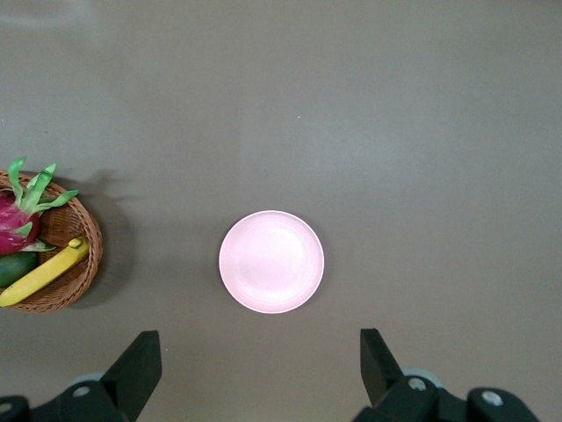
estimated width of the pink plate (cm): 19.5
